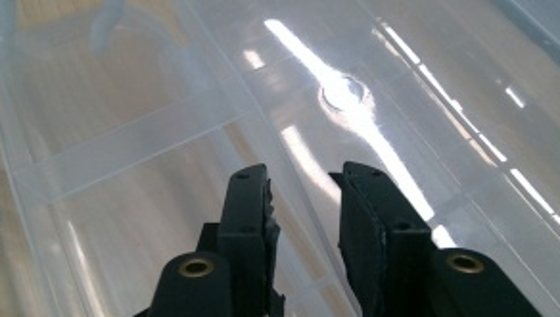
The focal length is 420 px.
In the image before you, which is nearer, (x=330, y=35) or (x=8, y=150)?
(x=8, y=150)

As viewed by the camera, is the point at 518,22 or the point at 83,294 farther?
the point at 518,22

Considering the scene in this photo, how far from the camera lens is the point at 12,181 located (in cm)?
29.8

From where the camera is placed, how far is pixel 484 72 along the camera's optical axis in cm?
37.0

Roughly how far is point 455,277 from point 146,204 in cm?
26.0

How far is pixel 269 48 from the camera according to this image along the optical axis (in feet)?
1.214

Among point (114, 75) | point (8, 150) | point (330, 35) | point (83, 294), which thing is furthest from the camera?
point (330, 35)

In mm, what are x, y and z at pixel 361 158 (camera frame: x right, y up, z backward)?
(62, 0, -323)

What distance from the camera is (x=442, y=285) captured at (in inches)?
2.58

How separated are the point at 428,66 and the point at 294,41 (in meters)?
0.120

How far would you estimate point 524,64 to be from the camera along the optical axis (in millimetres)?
377

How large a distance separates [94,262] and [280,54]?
223 mm

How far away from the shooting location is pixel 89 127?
0.323 metres

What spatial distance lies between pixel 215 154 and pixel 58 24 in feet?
0.654

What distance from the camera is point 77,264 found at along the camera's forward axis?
10.72 inches

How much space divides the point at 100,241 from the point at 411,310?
0.253m

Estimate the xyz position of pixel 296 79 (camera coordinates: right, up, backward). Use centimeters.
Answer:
(1.4, 6.6, -35.5)

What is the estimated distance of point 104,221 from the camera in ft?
0.942

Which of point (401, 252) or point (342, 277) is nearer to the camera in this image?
point (401, 252)

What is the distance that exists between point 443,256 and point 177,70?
0.319 metres

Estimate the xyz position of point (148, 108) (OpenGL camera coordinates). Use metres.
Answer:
(-0.106, 0.040, -0.334)

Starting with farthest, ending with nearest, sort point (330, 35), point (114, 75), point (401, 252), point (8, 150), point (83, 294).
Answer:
1. point (330, 35)
2. point (114, 75)
3. point (8, 150)
4. point (83, 294)
5. point (401, 252)

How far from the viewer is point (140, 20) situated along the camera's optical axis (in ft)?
1.245
